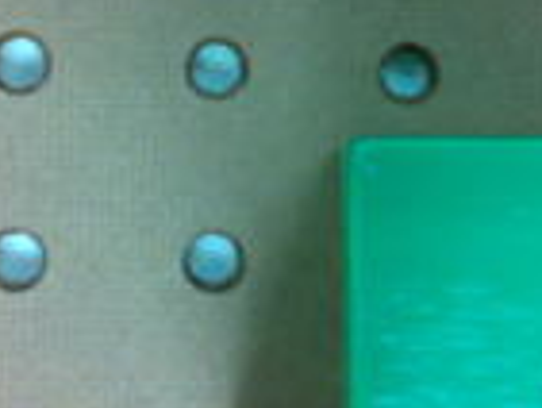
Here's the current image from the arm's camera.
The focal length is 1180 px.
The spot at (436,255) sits 13 centimetres from the camera.
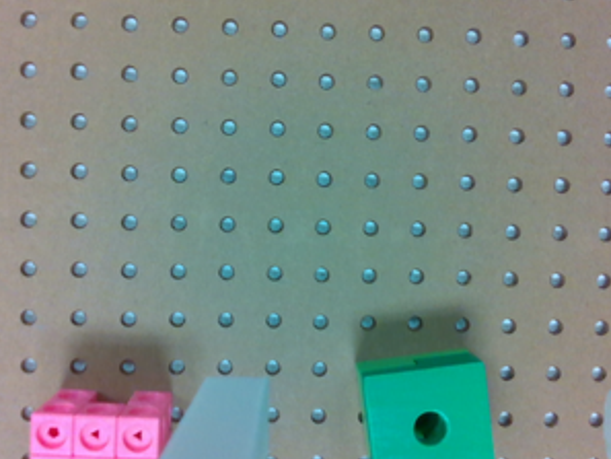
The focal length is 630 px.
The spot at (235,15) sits 33 centimetres from the camera.
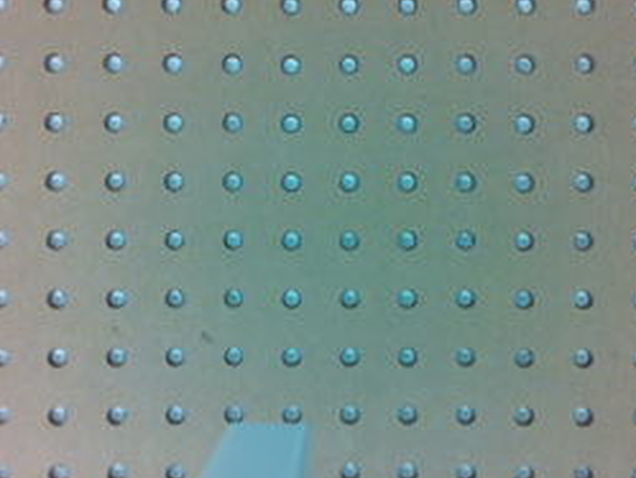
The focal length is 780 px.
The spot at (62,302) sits 35 centimetres from the camera.
